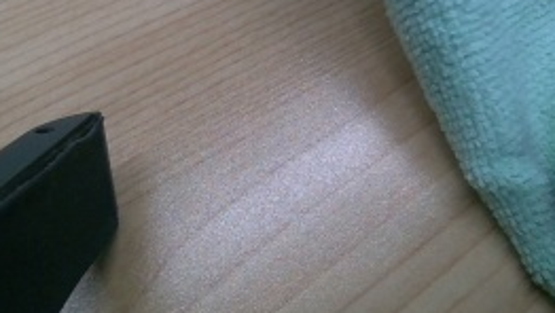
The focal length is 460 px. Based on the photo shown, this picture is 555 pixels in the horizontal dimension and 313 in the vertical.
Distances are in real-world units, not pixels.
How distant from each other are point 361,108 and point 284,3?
3.5 cm

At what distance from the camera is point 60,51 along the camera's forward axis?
0.114m

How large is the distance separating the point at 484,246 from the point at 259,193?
0.158 feet

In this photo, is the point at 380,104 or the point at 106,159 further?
the point at 380,104

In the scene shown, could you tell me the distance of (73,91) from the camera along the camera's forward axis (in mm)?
110

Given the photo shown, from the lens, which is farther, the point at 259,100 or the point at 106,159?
the point at 259,100

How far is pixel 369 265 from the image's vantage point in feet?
0.305

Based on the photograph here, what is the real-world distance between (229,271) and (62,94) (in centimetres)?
5.8

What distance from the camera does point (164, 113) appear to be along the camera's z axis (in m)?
0.107

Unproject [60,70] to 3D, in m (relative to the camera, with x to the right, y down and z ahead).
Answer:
(-0.052, -0.021, 0.112)

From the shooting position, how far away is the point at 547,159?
87mm

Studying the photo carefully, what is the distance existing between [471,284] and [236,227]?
0.161 feet

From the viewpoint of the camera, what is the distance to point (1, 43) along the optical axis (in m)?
0.116

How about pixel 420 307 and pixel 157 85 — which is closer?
pixel 420 307

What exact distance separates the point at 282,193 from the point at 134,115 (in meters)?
0.039

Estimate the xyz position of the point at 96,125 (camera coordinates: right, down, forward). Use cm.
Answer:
(-3.1, -0.5, 8.2)

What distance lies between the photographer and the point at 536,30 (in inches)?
3.80

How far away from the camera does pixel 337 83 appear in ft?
0.355

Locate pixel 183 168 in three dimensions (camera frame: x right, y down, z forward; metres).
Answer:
(-0.020, 0.002, 0.102)

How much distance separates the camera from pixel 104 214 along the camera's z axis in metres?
0.085

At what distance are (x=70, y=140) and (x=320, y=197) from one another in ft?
0.162
